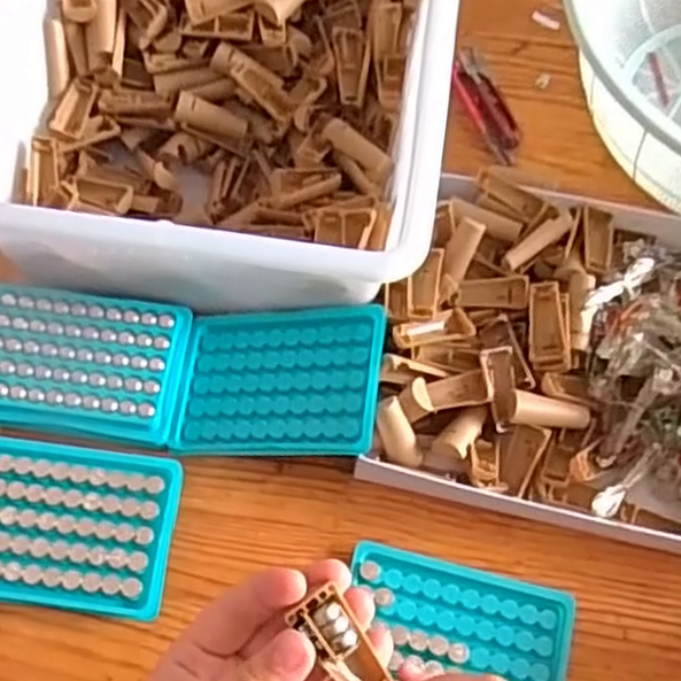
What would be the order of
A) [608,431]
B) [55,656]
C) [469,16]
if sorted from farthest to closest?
[469,16] → [608,431] → [55,656]

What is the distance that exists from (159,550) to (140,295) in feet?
0.55

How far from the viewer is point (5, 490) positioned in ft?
1.56

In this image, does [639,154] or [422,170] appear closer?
[422,170]

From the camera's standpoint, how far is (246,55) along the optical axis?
23.09 inches

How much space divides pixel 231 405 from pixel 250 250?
0.319 ft

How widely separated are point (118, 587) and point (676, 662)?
32.3 cm

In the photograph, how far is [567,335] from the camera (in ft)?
1.69

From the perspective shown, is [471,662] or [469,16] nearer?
[471,662]

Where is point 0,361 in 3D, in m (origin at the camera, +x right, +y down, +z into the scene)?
(-0.213, 0.014, 0.507)

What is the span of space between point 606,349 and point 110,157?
0.36 meters

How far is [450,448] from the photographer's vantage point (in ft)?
1.62

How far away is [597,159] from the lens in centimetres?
64.0

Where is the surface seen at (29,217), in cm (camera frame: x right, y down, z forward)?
(-18.4, -7.1, 48.9)

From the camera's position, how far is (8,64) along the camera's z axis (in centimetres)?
54.1

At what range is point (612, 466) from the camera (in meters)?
0.51

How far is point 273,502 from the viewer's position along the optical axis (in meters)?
0.50

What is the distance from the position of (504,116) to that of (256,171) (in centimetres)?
19.4

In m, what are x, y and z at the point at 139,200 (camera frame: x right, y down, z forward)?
(-0.138, -0.093, 0.571)

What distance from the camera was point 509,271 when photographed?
54.5 centimetres

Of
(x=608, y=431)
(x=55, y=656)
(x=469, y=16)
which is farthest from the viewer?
(x=469, y=16)

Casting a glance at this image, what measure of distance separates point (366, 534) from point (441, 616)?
0.07 meters
